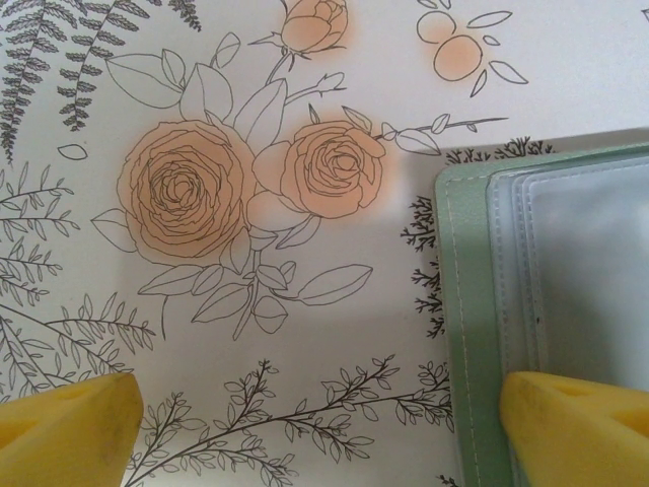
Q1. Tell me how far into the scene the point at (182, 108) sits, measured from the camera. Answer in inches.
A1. 4 inches.

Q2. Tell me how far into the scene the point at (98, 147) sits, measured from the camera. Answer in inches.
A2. 4 inches.

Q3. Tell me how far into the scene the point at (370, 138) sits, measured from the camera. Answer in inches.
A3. 4 inches.

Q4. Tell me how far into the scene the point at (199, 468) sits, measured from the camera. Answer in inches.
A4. 4 inches.

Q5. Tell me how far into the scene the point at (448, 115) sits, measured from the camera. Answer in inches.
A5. 4 inches.

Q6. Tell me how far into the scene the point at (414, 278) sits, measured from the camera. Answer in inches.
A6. 4 inches.

